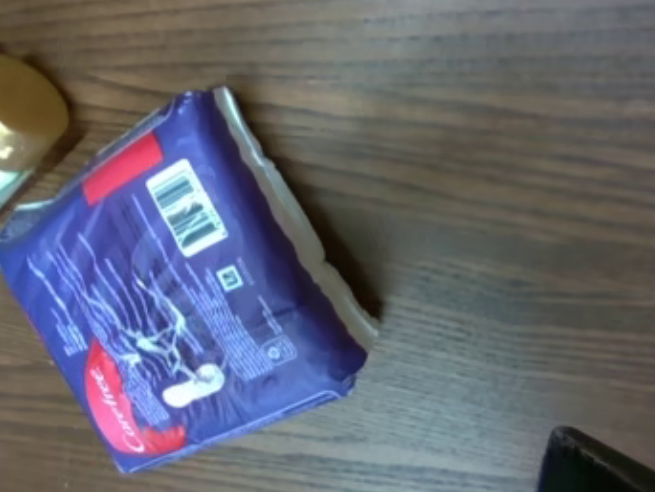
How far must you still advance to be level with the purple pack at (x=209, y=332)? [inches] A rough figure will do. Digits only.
5
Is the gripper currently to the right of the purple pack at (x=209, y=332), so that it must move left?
Yes
